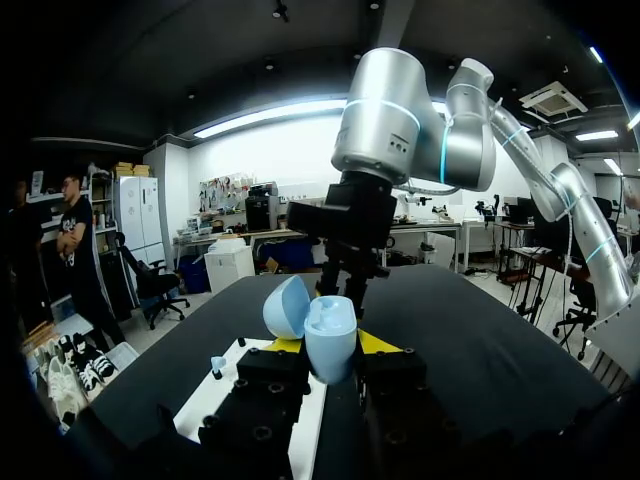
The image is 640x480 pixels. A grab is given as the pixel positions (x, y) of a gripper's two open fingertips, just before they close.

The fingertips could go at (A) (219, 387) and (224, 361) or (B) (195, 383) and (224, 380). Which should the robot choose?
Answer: A

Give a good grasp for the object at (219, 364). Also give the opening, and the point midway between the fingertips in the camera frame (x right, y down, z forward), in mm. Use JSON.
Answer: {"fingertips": [[207, 374], [235, 372]], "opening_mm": 41, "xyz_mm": [-144, 155, 207]}

